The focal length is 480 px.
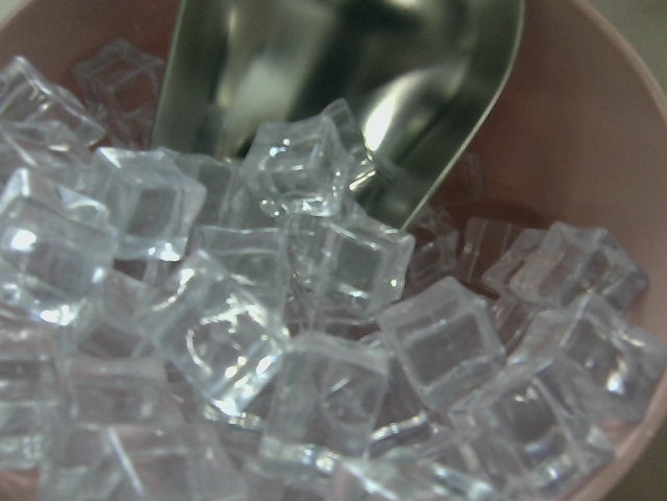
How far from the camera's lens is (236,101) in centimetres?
16.0

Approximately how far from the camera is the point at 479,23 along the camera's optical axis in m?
0.17

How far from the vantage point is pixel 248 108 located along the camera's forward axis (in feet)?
0.53

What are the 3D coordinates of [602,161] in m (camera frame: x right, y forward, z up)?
(0.093, 0.168, 0.032)

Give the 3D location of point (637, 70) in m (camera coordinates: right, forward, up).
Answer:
(0.096, 0.153, 0.058)

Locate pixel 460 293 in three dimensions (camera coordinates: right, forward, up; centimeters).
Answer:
(3.5, 13.6, -1.1)

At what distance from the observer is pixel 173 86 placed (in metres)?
0.15

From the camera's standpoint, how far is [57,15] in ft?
0.52

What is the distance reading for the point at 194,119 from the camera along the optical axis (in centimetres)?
15.3

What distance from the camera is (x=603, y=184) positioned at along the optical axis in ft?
0.56

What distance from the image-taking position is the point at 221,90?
0.519 feet

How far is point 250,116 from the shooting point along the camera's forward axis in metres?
0.16
